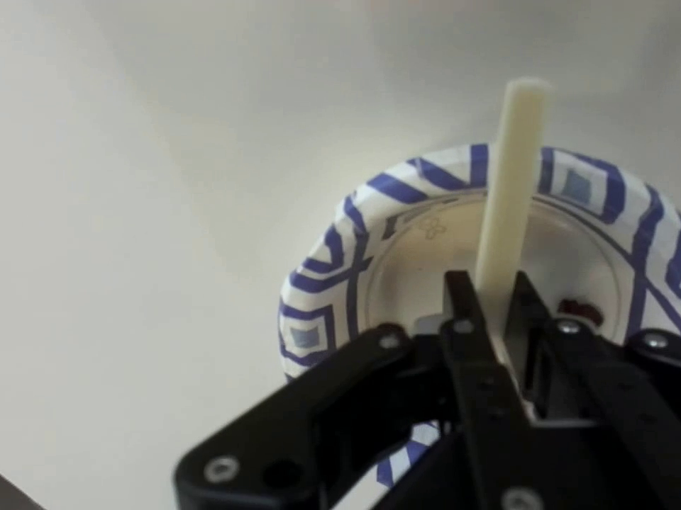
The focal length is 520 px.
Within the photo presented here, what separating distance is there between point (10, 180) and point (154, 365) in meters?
0.099

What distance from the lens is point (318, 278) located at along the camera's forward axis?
0.169 m

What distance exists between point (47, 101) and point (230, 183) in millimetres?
72

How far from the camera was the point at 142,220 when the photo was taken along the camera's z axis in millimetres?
220

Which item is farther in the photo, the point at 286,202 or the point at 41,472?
the point at 41,472

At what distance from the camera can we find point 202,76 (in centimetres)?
18.9

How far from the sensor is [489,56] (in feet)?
0.552

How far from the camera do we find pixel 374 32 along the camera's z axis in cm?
17.2

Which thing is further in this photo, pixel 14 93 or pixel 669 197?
pixel 14 93

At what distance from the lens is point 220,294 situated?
22.9 cm

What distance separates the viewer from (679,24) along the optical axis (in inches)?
6.05

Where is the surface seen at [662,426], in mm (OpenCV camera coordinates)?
(53, 28, 81)

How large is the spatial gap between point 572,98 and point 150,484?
0.282 m

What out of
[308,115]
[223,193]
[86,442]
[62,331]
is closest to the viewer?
[308,115]

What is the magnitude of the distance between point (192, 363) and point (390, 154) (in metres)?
0.137

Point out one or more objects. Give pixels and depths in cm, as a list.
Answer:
- white spoon (514, 162): 13.4 cm

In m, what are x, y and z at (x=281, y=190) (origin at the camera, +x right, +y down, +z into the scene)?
(-0.022, -0.025, 0.203)

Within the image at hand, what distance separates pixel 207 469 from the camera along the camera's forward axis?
0.277 feet
